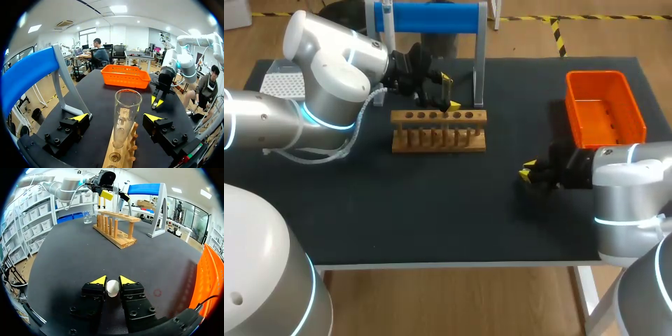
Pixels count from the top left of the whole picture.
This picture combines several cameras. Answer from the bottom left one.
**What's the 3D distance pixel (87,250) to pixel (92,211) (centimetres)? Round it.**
237 cm

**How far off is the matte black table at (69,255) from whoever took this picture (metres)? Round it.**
0.18 m

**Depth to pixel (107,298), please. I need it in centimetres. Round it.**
10 cm

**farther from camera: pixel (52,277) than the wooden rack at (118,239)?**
no

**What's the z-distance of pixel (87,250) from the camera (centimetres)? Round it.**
20 cm

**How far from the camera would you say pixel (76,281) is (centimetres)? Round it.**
12 cm

